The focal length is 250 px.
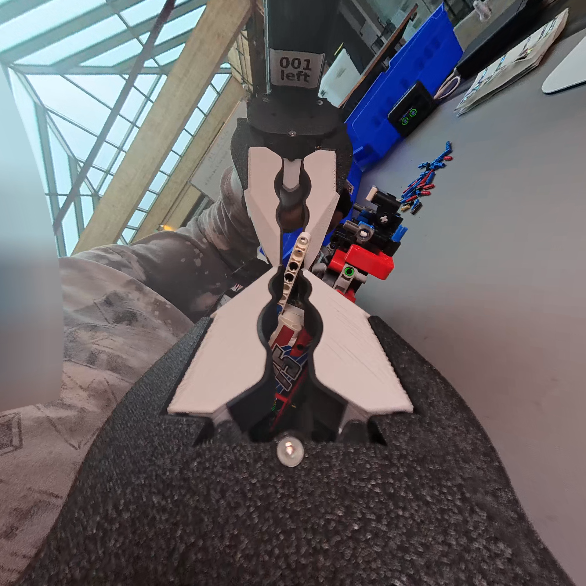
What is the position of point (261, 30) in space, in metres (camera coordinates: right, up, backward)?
(-0.623, 5.179, -4.848)

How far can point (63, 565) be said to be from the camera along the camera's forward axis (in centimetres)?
3.9

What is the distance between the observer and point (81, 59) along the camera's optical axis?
4776 millimetres

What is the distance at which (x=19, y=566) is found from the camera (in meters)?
0.139

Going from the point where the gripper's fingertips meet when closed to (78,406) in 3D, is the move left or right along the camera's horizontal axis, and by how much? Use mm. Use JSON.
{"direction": "left", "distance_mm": 178}

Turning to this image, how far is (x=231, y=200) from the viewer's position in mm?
316

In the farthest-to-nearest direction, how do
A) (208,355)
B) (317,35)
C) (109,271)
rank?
1. (109,271)
2. (317,35)
3. (208,355)

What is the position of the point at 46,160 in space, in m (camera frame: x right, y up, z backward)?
(-4.940, 2.649, -4.934)

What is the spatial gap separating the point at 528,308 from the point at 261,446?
0.588 feet

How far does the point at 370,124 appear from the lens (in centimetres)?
54.1

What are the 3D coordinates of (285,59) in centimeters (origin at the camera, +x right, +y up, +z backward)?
(-0.6, 16.9, -17.8)

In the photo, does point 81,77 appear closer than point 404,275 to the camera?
No

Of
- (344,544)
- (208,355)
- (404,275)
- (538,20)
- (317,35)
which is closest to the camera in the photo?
(344,544)

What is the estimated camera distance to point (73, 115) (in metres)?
4.892

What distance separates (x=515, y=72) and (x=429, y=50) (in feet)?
1.052

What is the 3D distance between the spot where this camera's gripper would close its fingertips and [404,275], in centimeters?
16.2

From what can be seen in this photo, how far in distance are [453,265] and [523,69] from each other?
0.928ft

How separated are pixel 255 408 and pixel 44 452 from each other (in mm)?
211

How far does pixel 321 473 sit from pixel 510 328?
16.4 cm

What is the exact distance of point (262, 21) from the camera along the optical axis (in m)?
4.807

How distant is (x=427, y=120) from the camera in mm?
478

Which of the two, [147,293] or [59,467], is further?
[147,293]

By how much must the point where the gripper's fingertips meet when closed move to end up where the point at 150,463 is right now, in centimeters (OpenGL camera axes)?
(-3.1, -5.1, 10.0)

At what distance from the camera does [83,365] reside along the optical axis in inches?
8.93

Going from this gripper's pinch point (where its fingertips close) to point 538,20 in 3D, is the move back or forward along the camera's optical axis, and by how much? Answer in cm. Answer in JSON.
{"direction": "forward", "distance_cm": 19.6}

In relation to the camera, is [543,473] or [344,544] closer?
[344,544]

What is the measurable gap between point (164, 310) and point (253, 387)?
30.9 cm
